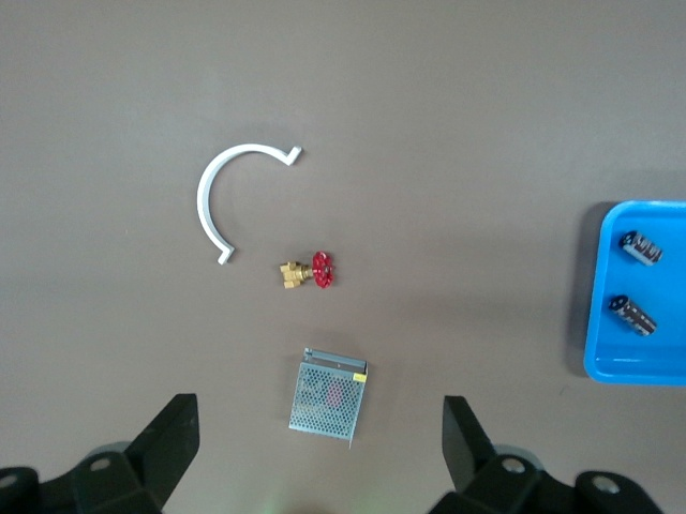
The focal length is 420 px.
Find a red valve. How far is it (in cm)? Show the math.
Position in the image: (323, 268)
Edges: (323, 252), (323, 288)
Size in pixels = 288 - 252 = 36 px
Actual size ~ 5.1 cm
Depth = focal length * actual size / size in pixels = 420 * 5.1 / 36 = 59.5 cm
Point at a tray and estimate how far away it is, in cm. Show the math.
Position in the image: (620, 356)
Edges: (635, 200), (635, 383)
Size in pixels = 383 - 200 = 183 px
Actual size ~ 26.4 cm
Depth = focal length * actual size / size in pixels = 420 * 26.4 / 183 = 60.6 cm
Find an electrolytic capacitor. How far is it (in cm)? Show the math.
Position in the image: (623, 305)
Edges: (613, 298), (653, 332)
Size in pixels = sqrt((653 - 613)**2 + (332 - 298)**2) = 52 px
Actual size ~ 7.0 cm
Depth = focal length * actual size / size in pixels = 420 * 7.0 / 52 = 56.5 cm
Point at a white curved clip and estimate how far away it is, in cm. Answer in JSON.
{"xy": [229, 154], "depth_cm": 57.5}
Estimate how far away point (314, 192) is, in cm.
59.8
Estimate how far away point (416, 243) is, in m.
0.605
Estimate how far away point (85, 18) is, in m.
0.567
